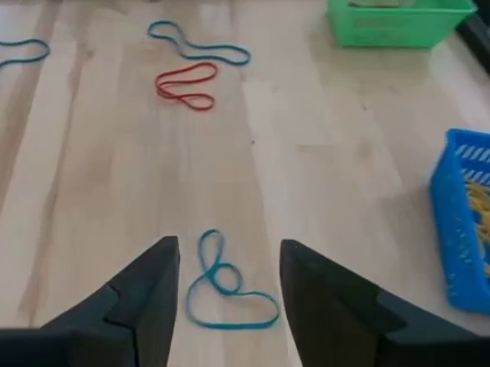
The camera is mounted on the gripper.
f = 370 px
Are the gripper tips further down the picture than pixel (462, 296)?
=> no
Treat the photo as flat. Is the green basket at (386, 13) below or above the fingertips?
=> above
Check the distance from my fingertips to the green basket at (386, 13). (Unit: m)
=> 0.441 m
